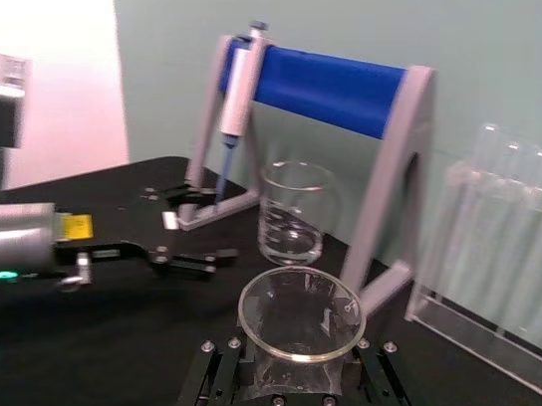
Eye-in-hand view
Tell me the distance from the viewpoint to the surface at (400, 314). 446 mm
Work out whether the surface at (326, 304) or the surface at (395, 114) is the more distant one. The surface at (395, 114)
What's the z-distance of the surface at (161, 192) from the camera? 378 mm
Of the surface at (315, 254) and the surface at (384, 157), which sits deeper in the scene? The surface at (315, 254)
